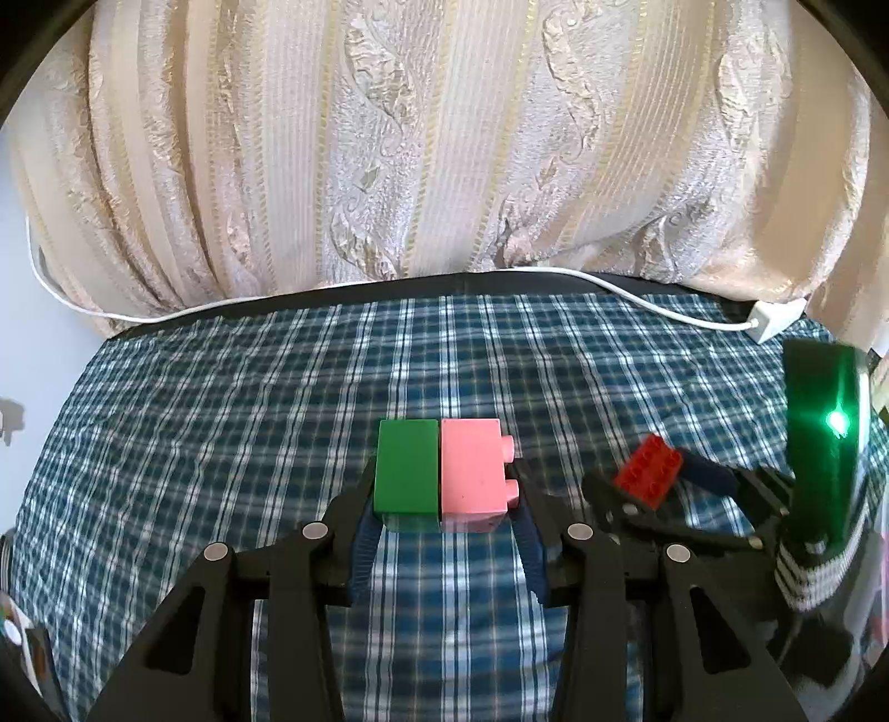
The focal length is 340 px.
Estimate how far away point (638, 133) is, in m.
0.212
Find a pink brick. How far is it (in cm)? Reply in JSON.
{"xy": [473, 470], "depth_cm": 9.9}
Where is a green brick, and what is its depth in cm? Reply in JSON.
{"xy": [405, 468], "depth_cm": 9.8}
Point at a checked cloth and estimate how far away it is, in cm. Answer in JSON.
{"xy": [222, 422], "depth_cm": 23.6}
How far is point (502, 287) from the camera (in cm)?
34.6
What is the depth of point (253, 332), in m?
0.320
